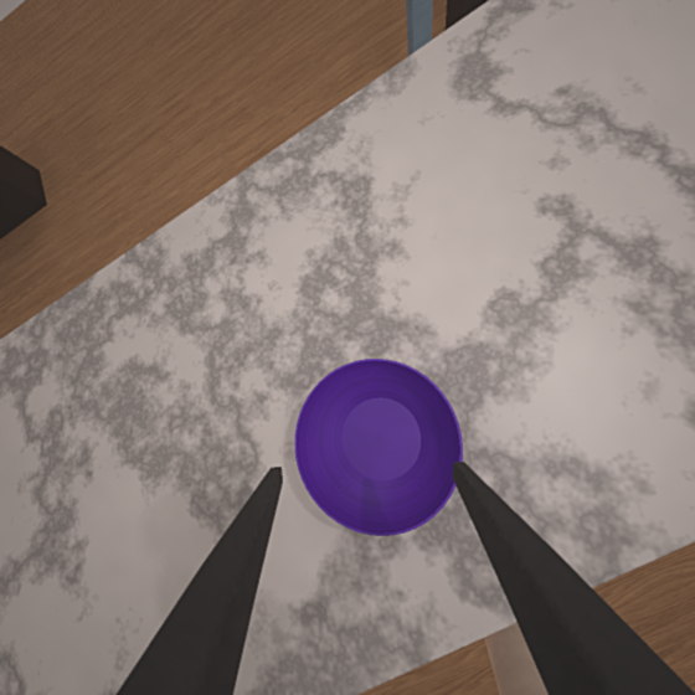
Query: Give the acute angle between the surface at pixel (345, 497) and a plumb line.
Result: 36°
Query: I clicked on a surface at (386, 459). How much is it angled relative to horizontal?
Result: 0°
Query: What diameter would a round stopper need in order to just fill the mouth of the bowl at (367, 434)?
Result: 5.0 inches
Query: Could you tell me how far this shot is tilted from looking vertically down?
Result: 19°
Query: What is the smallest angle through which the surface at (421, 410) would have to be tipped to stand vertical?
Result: 44°
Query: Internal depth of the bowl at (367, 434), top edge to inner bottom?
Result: 1.6 inches
